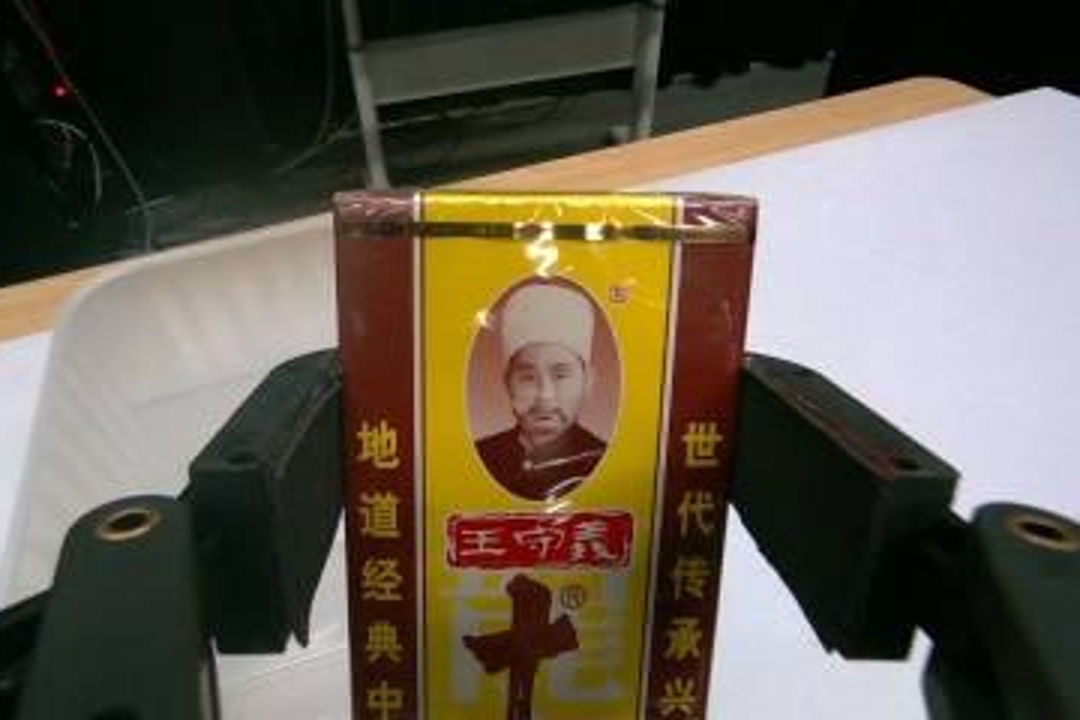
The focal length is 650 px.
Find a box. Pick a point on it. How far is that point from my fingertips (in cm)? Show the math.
Where the fingertips would meet: at (529, 403), depth ≈ 11.4 cm
Box: at (541, 310), depth ≈ 8.6 cm
Ahead = object depth - fingertip depth = 8.6 - 11.4 = -2.8 cm
Right of the fingertips ≈ -0.1 cm
Down from the fingertips ≈ -1.4 cm
Straight-line distance = √(ahead² + right² + down²) = √((-2.8)² + (-0.1)² + (-1.4)²) = 3.1 cm
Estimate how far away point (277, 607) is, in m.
0.070
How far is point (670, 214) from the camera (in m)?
0.084
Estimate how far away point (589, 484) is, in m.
0.092
